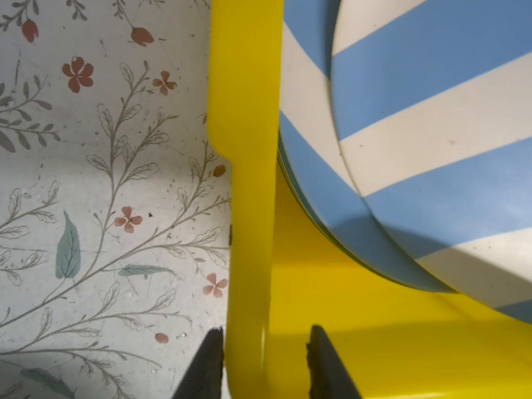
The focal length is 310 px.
Should a centred tool travel away from or towards the left side of the frame to grab the yellow plastic bin near (437, 357)?
Away from

If every pixel's y were replaced by height minus y, which side would the blue-white striped plate near (515, 40) land on, right or left?
Right

